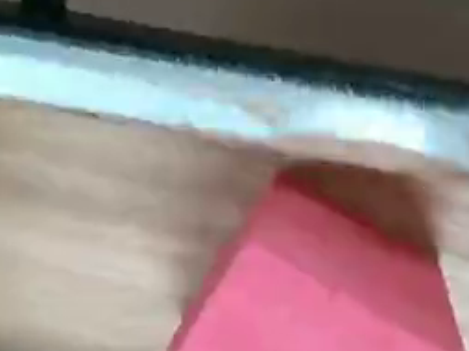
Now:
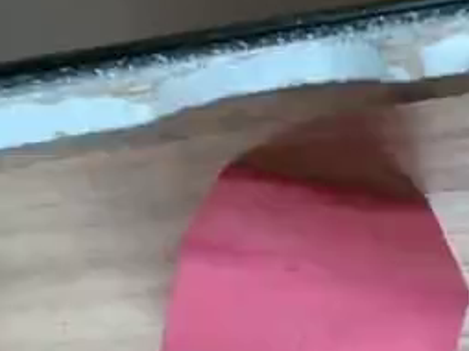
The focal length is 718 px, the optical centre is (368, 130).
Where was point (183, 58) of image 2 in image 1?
[297, 86]
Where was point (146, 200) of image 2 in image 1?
[194, 175]
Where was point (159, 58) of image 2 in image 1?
[275, 78]
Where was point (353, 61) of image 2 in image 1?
[443, 143]
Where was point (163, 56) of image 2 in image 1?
[279, 77]
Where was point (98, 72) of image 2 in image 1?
[219, 73]
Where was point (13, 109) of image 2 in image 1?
[157, 89]
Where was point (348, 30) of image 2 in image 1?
[442, 110]
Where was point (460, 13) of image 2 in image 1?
out of view
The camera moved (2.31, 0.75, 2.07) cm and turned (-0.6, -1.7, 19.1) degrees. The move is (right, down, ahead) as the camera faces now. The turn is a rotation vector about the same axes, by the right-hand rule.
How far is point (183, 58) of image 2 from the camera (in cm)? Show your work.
Same point in image 1: (297, 86)
Lens distortion: small
Corrected for the turn = (297, 86) rotated by (0.6, 1.7, -19.1) degrees = (306, 101)
Disparity in x = 306 - 183 = 123 px
Pixels from centre = 306 - 368 = -62 px
Depth = (focal length · move right - pixels from centre · move ahead) / disparity = (718 · 2.31 - (-62) · 2.07) / 123 = (1658.58 - (-128.34)) / 123 = 1786.92 / 123 = 14.5 cm
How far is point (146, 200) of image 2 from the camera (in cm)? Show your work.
Same point in image 1: (194, 175)
Lens distortion: small
Corrected for the turn = (194, 175) rotated by (0.6, 1.7, -19.1) degrees = (239, 218)
Disparity in x = 239 - 146 = 93 px
Pixels from centre = 239 - 368 = -129 px
Depth = (focal length · move right - pixels from centre · move ahead) / disparity = (718 · 2.31 - (-129) · 2.07) / 93 = (1658.58 - (-267.03)) / 93 = 1925.61 / 93 = 20.7 cm
